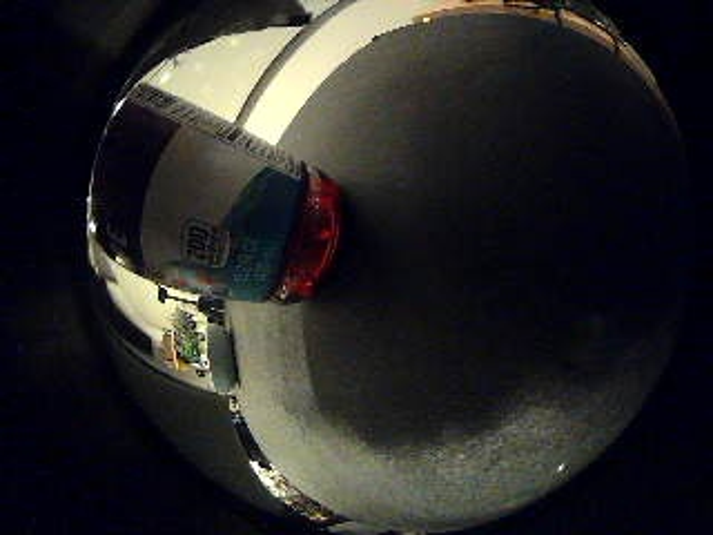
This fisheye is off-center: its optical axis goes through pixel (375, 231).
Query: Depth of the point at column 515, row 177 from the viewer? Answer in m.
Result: 0.035 m
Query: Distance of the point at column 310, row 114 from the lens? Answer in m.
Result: 0.213 m
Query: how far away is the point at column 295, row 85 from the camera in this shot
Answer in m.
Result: 0.319 m
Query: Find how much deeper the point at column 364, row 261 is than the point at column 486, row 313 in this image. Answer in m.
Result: 0.029 m
